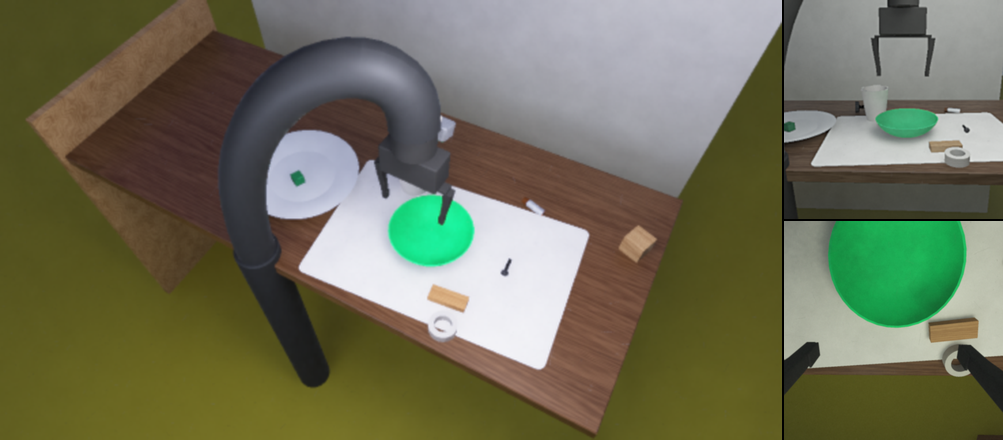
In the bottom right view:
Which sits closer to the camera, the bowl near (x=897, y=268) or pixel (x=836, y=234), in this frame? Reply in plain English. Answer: The bowl near (x=897, y=268) and pixel (x=836, y=234) differ in depth, and the closer of them is pixel (x=836, y=234).
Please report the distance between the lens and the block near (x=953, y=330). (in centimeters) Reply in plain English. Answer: The camera sees the block near (x=953, y=330) at a depth of 28.7 centimeters.
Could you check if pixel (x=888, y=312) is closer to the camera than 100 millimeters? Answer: no
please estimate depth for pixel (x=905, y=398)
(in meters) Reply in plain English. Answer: The depth of pixel (x=905, y=398) is 1.215 meters.
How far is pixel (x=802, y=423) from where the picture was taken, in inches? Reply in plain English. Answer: Relative to the camera, pixel (x=802, y=423) sits at a depth of 51.5 inches.
